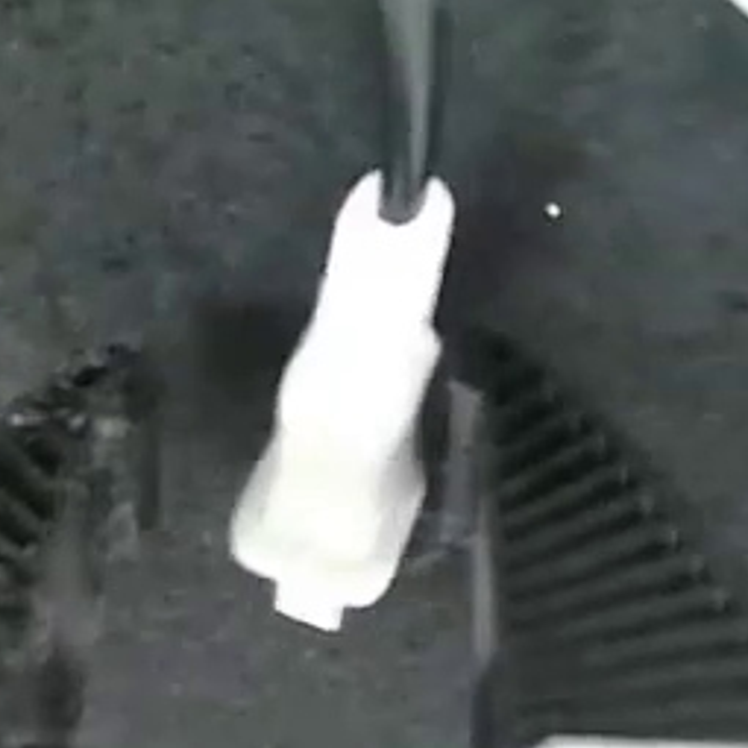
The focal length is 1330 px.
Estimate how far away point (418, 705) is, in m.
0.152
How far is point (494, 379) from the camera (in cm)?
11.7
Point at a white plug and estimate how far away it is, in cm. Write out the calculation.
Pixel: (330, 503)
Edges: (286, 372), (417, 417)
Size in the image = sqrt((417 - 286)^2 + (417 - 372)^2) = 139 px
Real size: about 1.2 cm
Distance = focal length * real size / size in the image = 1330 * 1.2 / 139 = 11.5 cm
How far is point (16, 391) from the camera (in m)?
0.132
